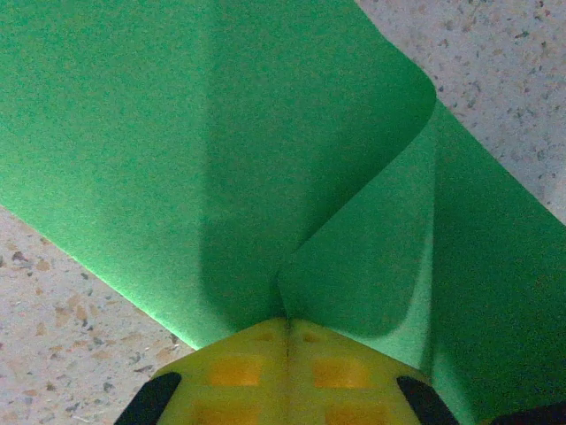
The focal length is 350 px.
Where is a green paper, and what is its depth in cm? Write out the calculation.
Pixel: (248, 163)
Opposite edges: (11, 211), (546, 211)
Size in the image = 546 - 11 = 535 px
Physical size ≈ 14.5 cm
Depth = focal length × physical size / size in the image = 350 × 14.5 / 535 = 9.5 cm
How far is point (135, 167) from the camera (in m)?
0.08
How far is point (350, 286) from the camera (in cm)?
9.5
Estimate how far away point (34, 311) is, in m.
0.08
